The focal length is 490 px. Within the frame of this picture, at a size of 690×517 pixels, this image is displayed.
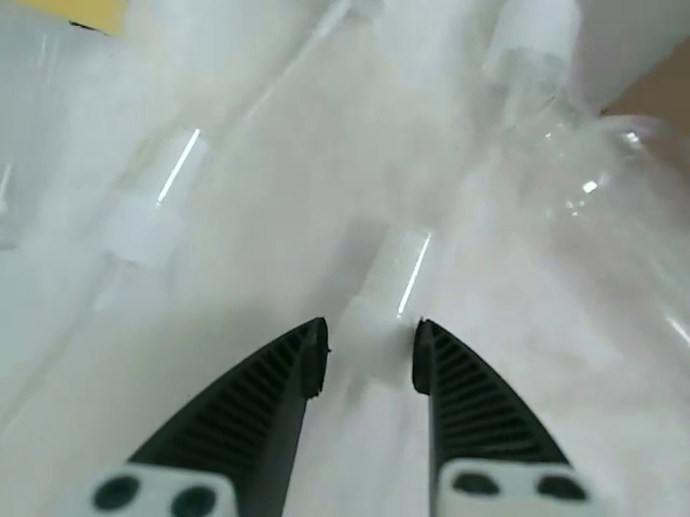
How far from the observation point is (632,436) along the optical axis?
0.15 metres

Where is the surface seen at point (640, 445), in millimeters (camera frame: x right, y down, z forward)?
(93, 59, 151)

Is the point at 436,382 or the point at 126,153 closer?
the point at 436,382

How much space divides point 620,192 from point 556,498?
11.4cm

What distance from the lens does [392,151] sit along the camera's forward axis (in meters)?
0.16

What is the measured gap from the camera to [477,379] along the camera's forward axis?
105 mm

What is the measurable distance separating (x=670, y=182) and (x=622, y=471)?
0.296 feet

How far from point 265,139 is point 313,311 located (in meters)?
0.06

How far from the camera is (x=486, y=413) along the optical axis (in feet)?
0.31

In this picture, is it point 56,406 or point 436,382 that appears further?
point 56,406

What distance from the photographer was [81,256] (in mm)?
169

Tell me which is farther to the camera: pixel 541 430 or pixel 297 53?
pixel 297 53

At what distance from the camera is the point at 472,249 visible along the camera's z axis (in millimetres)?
160

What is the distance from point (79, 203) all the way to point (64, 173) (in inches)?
0.46

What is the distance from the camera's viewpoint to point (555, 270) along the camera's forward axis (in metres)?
0.16

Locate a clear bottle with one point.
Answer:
(588,183)

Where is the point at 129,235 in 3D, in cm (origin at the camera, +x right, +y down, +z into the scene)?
(-6.9, -0.7, 16.3)

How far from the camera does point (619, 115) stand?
158 millimetres
